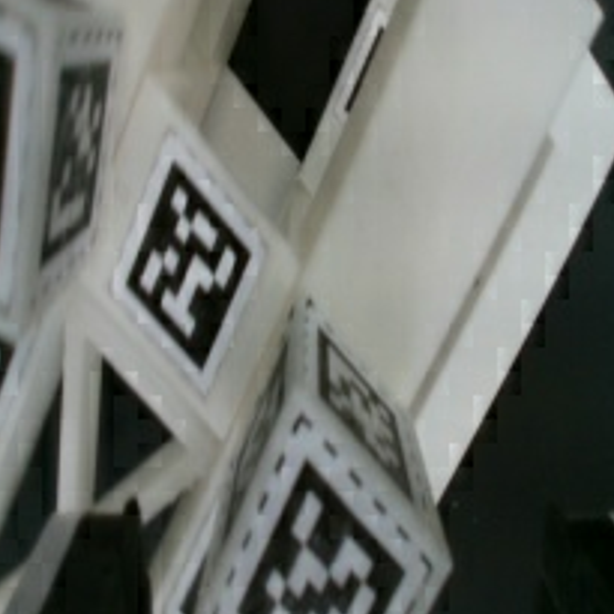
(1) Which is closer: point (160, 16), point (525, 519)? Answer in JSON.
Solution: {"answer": "point (160, 16)"}
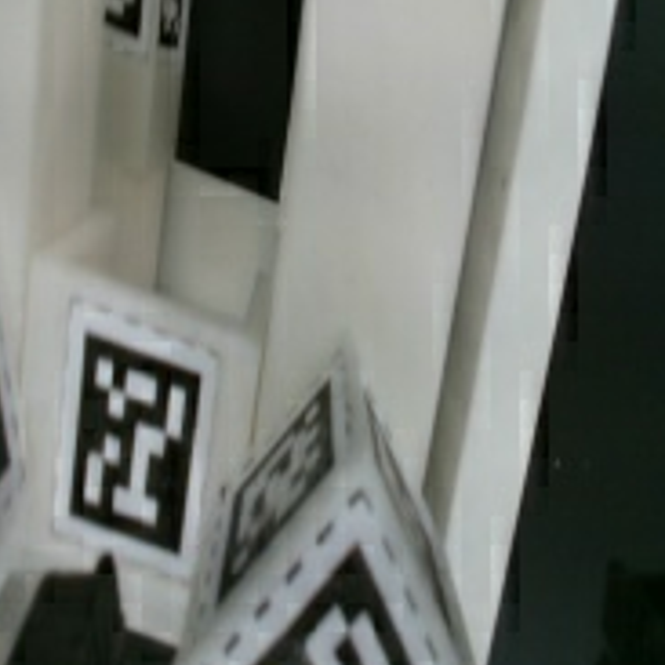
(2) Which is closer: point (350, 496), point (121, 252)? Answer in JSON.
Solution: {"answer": "point (350, 496)"}
